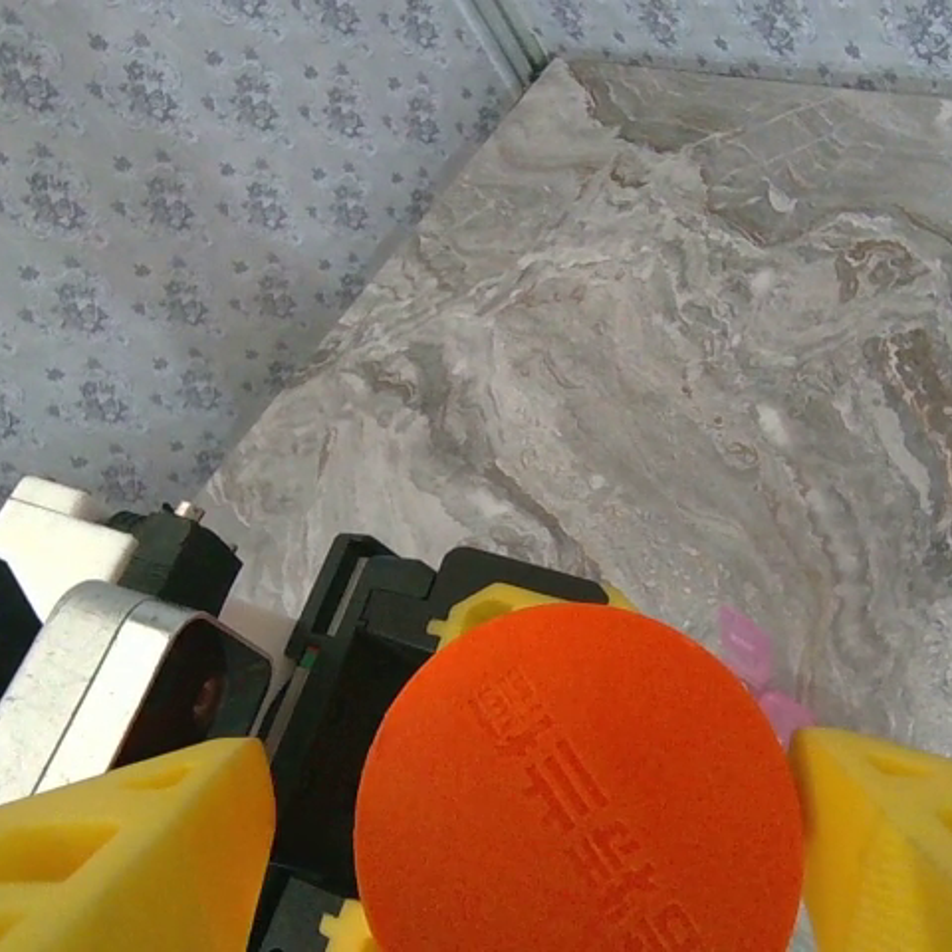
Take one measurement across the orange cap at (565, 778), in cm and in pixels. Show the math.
Physical size ≈ 4.7 cm
Endpoints: (361, 778), (790, 778)
Size in the image = 790 - 361 = 429 px
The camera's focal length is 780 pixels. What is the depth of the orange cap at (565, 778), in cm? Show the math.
Distance from the camera = focal length * physical size / size in the image = 780 * 4.7 / 429 = 8.5 cm
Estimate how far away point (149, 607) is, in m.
0.12
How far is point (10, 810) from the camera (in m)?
0.07
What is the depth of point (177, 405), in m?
0.74
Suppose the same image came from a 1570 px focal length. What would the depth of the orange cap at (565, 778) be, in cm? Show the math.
Distance from the camera = focal length * physical size / size in the image = 1570 * 4.7 / 429 = 17.2 cm
